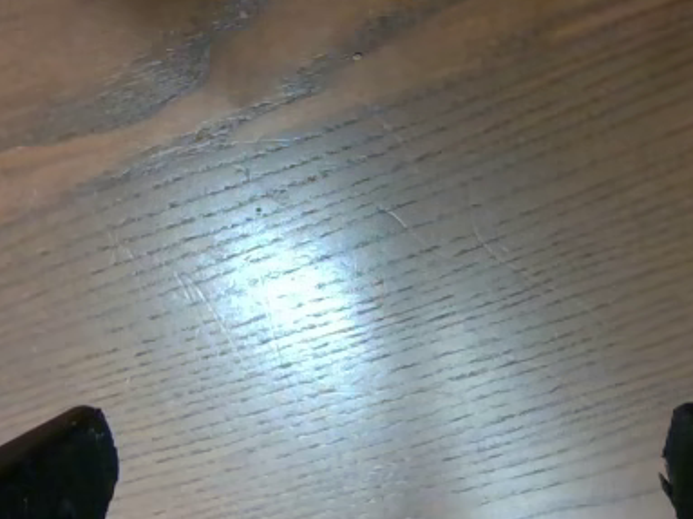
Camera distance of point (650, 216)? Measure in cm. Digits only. 15.0
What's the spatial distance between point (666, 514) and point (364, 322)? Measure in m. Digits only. 0.139
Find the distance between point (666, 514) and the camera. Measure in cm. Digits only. 20.9
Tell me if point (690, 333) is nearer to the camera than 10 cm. no
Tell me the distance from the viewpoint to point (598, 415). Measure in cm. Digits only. 18.5
